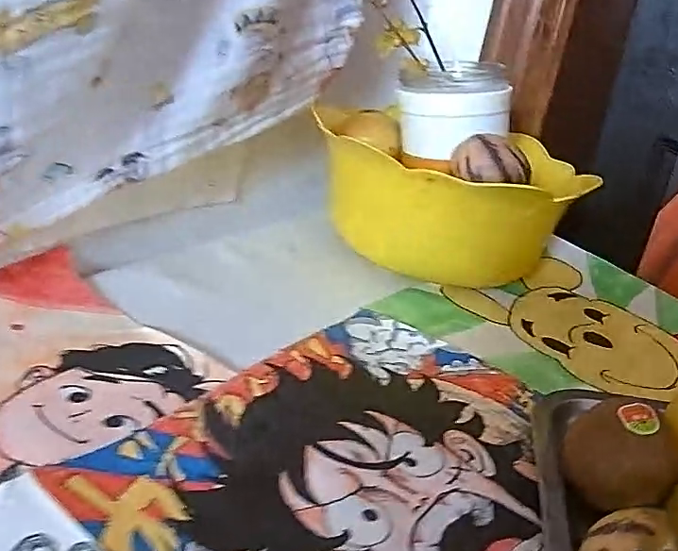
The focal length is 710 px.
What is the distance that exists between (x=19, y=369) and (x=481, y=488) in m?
0.240

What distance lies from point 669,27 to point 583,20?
0.125m

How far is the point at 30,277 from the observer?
39.7 centimetres

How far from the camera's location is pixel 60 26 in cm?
30.8

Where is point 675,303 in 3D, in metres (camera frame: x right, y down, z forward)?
(0.294, 0.017, 0.566)

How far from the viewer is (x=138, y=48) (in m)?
0.386

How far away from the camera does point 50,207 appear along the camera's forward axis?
373mm

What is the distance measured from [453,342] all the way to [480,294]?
95mm

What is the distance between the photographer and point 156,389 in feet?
1.123

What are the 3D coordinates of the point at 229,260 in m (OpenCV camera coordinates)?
(-0.077, -0.011, 0.491)

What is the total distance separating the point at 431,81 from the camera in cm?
47.1

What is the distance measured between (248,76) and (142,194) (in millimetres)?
104

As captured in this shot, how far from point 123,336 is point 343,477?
0.158 metres

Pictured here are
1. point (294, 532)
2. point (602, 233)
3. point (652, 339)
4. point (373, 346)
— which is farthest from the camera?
point (602, 233)

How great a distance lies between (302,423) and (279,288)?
0.147 meters

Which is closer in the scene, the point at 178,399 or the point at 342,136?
the point at 178,399

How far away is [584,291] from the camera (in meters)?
0.561

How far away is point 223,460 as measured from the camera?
300 millimetres

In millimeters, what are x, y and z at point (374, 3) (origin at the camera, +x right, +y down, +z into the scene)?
(24, -212, 515)

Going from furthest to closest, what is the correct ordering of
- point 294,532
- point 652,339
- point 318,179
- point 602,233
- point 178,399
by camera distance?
point 602,233 > point 318,179 > point 652,339 > point 178,399 > point 294,532

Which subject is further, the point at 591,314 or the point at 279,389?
the point at 591,314

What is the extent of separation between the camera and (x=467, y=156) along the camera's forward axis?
0.438m
